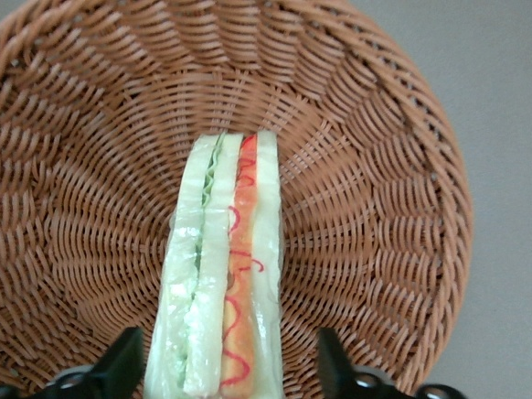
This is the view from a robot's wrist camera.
In the gripper's frame, the basket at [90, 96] sits relative to its pointing line, up or down, at 0.119 m up.
The forward offset of the basket from the gripper's fingertips along the gripper's axis is 0.068 m.
Relative to the end effector, the basket falls on the left.
